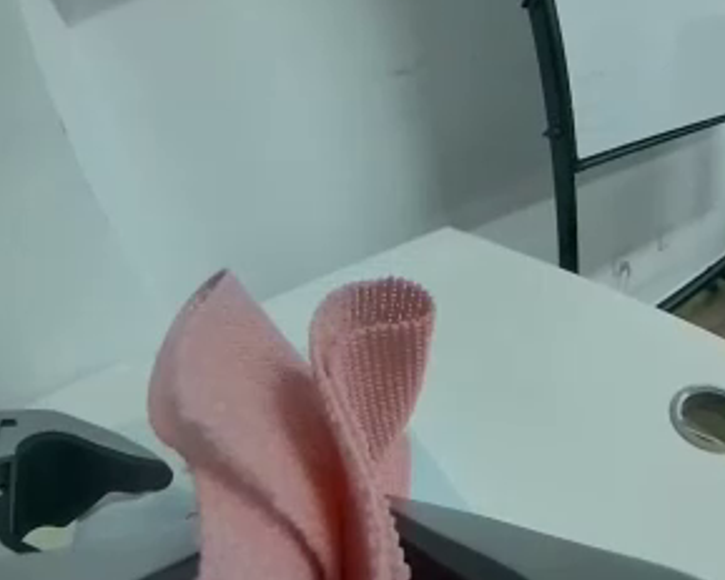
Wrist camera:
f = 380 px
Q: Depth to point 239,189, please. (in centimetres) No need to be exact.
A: About 69 cm from the camera.
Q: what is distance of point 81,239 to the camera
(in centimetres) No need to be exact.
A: Somewhere near 47 cm.
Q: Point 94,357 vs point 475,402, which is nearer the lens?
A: It looks like point 475,402 is nearer.
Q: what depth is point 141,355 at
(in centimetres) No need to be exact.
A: Roughly 55 cm from the viewpoint.
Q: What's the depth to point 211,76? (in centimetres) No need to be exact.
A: The camera is 61 cm from point 211,76.
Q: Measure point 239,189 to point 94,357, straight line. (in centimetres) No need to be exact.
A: I get 40 cm.
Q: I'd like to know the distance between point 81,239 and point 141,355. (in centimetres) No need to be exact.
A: Around 20 cm, point to point.
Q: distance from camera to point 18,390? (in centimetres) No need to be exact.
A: Looks like 50 cm.
